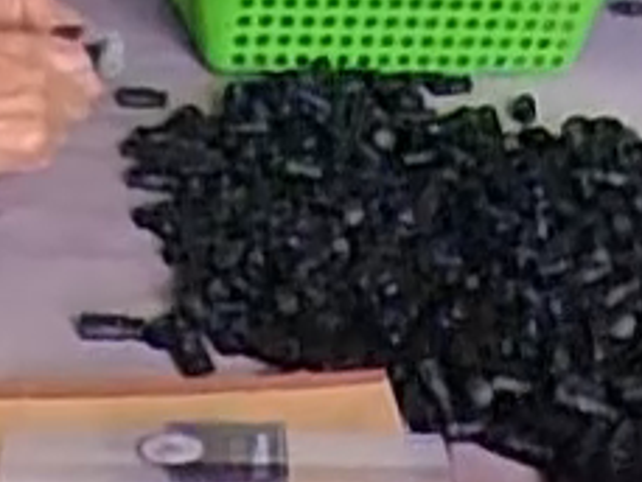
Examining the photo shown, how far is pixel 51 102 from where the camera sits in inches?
32.61

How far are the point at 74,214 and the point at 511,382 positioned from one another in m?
0.252

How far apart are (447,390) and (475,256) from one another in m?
0.083

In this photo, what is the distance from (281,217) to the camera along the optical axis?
0.780 meters

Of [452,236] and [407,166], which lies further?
[407,166]

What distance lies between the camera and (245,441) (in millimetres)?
561

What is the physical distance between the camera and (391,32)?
97.2cm

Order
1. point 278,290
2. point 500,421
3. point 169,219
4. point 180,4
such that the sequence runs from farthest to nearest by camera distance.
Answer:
point 180,4 → point 169,219 → point 278,290 → point 500,421

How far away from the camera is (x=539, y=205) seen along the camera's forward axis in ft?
2.453

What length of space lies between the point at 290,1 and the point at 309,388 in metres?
0.360

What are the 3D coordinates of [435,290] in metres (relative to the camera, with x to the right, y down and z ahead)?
(0.052, 0.022, 0.721)

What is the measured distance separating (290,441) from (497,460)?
11.6 centimetres

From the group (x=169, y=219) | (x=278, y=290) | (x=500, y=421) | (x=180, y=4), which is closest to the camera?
(x=500, y=421)

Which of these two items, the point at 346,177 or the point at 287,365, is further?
the point at 346,177

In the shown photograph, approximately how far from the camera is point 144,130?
2.898 ft

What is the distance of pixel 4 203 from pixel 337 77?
0.906ft

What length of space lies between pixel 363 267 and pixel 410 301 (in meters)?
0.032

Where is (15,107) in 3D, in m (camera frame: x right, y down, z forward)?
(-0.155, -0.068, 0.817)

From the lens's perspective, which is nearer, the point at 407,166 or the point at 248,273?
the point at 248,273

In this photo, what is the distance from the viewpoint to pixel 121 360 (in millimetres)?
695

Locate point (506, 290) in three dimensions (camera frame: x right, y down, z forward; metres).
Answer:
(0.081, 0.022, 0.701)

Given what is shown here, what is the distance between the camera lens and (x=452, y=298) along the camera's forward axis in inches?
28.14

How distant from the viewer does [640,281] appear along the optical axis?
70.9 centimetres
